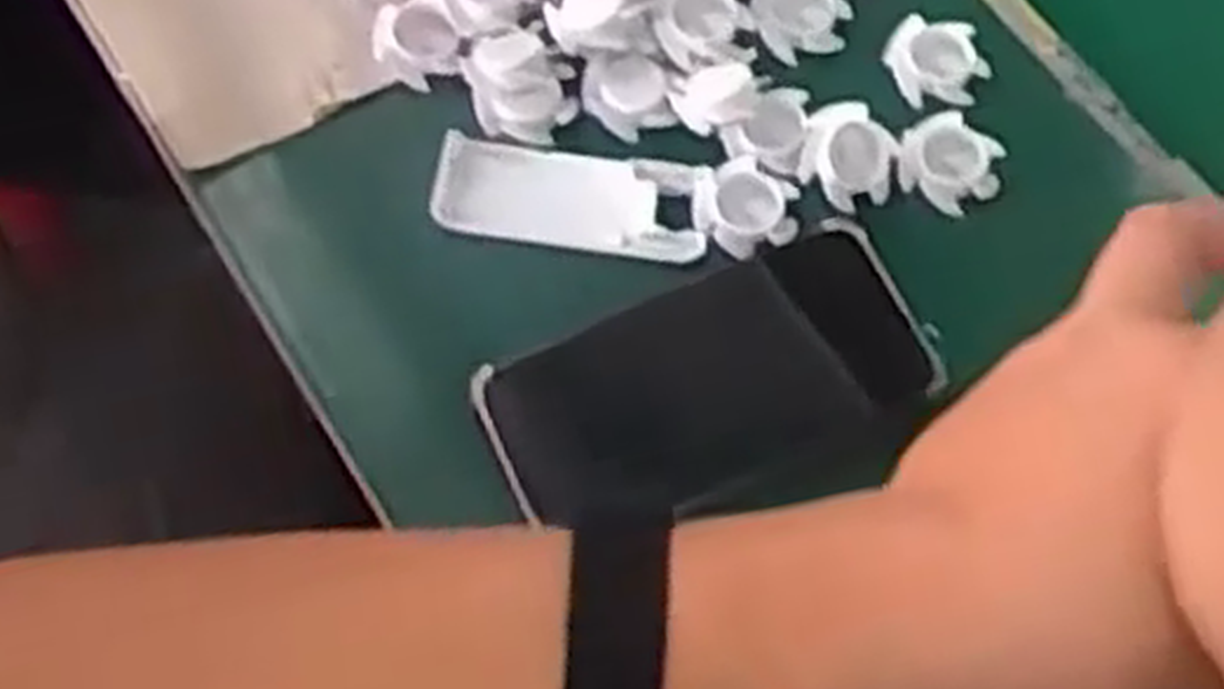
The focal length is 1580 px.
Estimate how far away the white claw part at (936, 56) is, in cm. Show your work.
Endpoints: (882, 61), (987, 62)
Actual size ≈ 4.5 cm
Apparent size = √((987 - 882)² + (62 - 61)²) = 105 px
Distance = focal length × actual size / apparent size = 1580 × 4.5 / 105 = 67.7 cm
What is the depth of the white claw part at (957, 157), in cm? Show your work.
Endpoints: (896, 157), (1004, 157)
Actual size ≈ 4.3 cm
Apparent size = 1004 - 896 = 108 px
Distance = focal length × actual size / apparent size = 1580 × 4.3 / 108 = 62.9 cm
